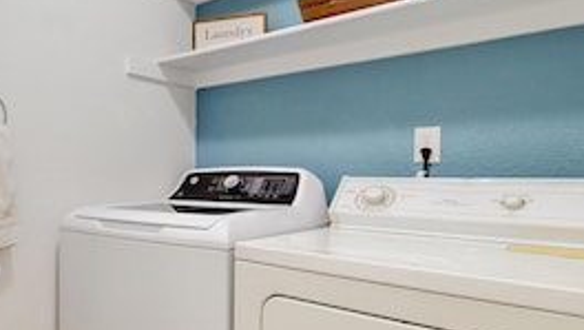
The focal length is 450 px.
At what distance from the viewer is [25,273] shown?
1.30 meters

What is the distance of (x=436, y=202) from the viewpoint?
58.2 inches

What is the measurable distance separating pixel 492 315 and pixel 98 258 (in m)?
1.00

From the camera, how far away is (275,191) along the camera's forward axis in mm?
1573

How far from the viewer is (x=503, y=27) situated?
1558 millimetres

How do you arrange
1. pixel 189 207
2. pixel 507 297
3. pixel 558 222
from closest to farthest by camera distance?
pixel 507 297
pixel 558 222
pixel 189 207

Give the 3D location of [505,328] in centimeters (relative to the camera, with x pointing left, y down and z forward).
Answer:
(-31, 26, 86)

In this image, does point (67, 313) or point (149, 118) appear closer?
point (67, 313)

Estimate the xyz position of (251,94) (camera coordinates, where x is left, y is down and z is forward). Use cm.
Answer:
(22, -30, 199)

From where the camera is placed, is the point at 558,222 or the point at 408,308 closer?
the point at 408,308

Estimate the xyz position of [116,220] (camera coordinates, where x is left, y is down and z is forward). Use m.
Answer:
(0.55, 0.17, 1.28)

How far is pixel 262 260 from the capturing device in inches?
41.5

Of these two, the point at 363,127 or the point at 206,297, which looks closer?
the point at 206,297

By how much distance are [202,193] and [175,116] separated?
457 millimetres

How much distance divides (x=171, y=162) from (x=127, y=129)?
11.8 inches

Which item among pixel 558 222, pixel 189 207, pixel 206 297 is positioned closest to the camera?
pixel 206 297

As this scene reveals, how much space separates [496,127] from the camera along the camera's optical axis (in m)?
1.61

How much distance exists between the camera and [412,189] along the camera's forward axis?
1.54 meters

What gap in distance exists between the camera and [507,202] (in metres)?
1.40

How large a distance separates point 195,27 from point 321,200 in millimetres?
944

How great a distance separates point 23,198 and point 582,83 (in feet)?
5.45

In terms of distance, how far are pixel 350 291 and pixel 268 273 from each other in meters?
0.18

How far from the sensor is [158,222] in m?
1.19
